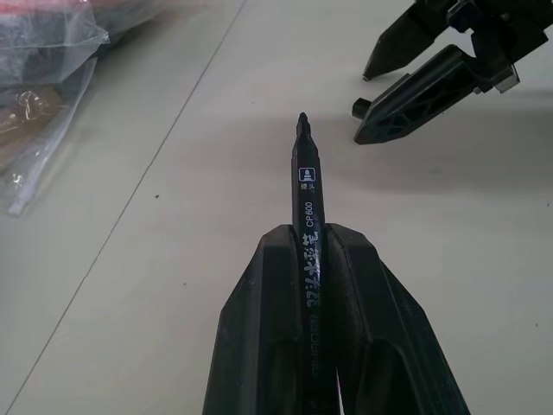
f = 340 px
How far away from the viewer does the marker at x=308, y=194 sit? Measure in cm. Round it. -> 9
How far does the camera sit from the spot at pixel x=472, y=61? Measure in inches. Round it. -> 6
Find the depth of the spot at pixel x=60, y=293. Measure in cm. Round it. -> 20
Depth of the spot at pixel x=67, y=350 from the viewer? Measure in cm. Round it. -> 18
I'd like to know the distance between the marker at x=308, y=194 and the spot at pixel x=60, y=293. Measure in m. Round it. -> 0.19
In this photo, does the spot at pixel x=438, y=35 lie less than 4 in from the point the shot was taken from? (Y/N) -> N
